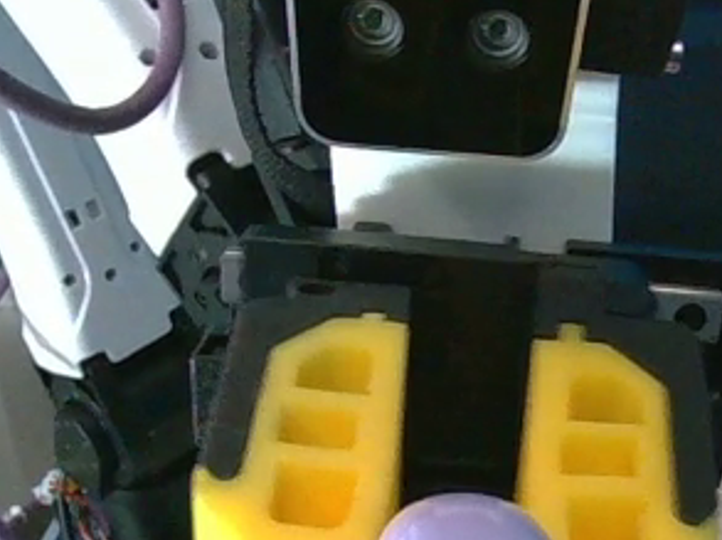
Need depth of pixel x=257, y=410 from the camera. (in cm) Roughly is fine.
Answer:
~13 centimeters.
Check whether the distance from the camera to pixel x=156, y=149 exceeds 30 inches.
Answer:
No.
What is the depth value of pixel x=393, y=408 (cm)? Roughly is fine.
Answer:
~13 centimeters.
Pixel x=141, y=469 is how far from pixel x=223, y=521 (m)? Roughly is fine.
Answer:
~0.37 meters.
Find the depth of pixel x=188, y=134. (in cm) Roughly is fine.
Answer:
~30 centimeters.
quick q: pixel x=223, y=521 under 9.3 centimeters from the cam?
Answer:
No.
